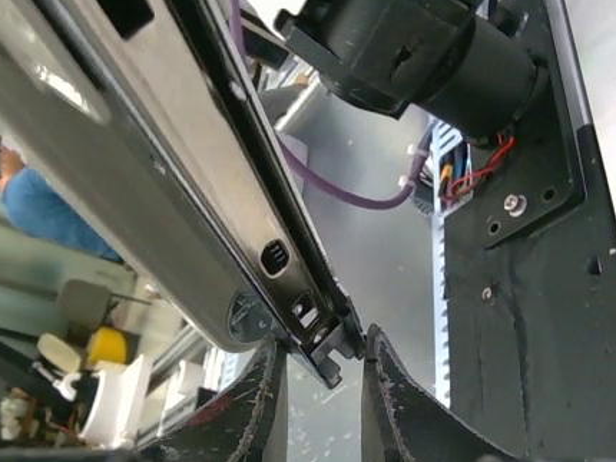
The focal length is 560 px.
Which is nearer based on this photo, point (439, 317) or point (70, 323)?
point (439, 317)

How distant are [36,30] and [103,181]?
3.0 centimetres

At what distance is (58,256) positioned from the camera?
4561 millimetres

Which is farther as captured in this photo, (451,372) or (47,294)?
(47,294)

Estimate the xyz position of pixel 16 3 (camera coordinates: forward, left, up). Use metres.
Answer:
(0.079, 0.039, 0.030)

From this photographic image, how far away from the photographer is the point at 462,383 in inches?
12.22

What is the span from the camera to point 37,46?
3.32 inches

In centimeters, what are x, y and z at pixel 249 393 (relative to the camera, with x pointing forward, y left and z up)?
(9.6, 1.0, -2.8)

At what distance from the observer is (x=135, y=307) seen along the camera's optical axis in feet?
15.973

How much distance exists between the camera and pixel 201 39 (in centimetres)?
9.4

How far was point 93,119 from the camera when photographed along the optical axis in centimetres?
9.9

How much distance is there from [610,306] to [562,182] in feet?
0.246

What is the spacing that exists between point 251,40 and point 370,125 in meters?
0.449

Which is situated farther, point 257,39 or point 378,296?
point 257,39

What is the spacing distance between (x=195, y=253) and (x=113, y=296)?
4.888 m

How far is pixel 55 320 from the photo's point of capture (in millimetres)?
4465

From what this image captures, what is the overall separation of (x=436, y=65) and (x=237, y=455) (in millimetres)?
276

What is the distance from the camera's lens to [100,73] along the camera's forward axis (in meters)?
0.089

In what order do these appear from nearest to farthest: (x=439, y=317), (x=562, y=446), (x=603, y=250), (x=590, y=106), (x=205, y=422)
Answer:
(x=205, y=422) < (x=562, y=446) < (x=603, y=250) < (x=590, y=106) < (x=439, y=317)

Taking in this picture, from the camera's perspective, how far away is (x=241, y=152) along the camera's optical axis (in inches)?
4.24

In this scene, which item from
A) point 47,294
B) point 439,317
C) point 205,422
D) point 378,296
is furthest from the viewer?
point 47,294

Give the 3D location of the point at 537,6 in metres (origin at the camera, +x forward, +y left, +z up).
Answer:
(0.367, -0.151, 0.147)

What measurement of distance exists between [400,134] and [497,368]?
0.262 metres
